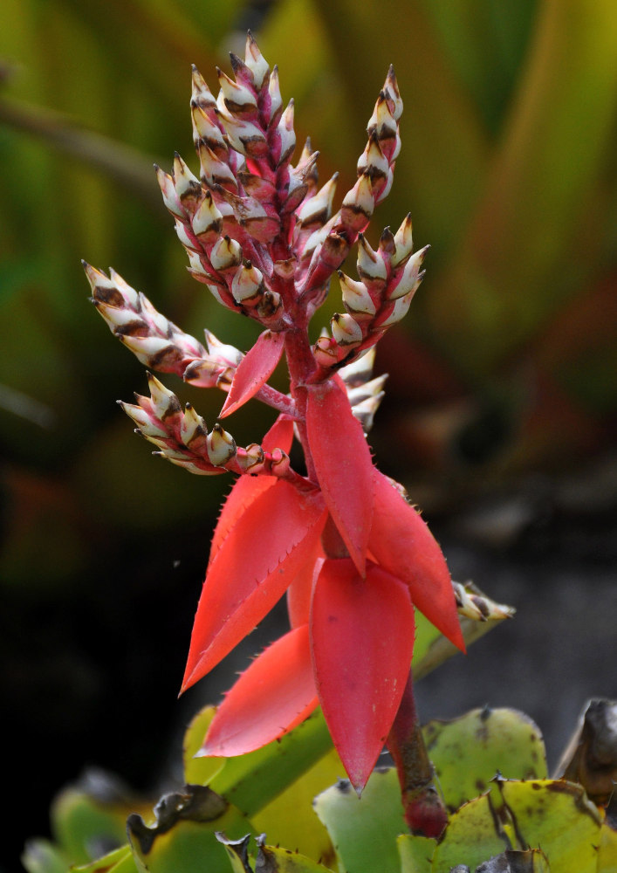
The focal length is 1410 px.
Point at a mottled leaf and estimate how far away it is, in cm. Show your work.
Pixel: (483, 751)
Edges: (432, 761), (541, 739)
Size in pixels = sqrt((541 - 432)**2 + (761 - 739)**2) = 111 px
Actual size ~ 5.5 cm
Distance from the camera = focal length * actual size / size in pixels = 1410 * 5.5 / 111 = 69.9 cm
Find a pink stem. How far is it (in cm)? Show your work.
Pixel: (414, 771)
Edges: (409, 673), (428, 835)
Size in pixels = sqrt((428 - 409)**2 + (835 - 673)**2) = 163 px
Actual size ~ 7.1 cm
Distance from the camera = focal length * actual size / size in pixels = 1410 * 7.1 / 163 = 61.4 cm
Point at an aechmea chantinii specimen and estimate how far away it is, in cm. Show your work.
Pixel: (326, 412)
Edges: (248, 40), (358, 789)
Size in pixels = sqrt((358 - 248)**2 + (789 - 40)**2) = 757 px
Actual size ~ 30.3 cm
Distance from the camera = focal length * actual size / size in pixels = 1410 * 30.3 / 757 = 56.4 cm
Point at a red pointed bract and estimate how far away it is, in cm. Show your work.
Pixel: (359, 657)
Edges: (349, 560), (359, 790)
Size in pixels = sqrt((359 - 349)**2 + (790 - 560)**2) = 230 px
Actual size ~ 9.2 cm
Distance from the camera = focal length * actual size / size in pixels = 1410 * 9.2 / 230 = 56.4 cm
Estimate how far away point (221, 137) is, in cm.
55.5
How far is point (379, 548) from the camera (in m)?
0.577
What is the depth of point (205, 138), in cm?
54.8
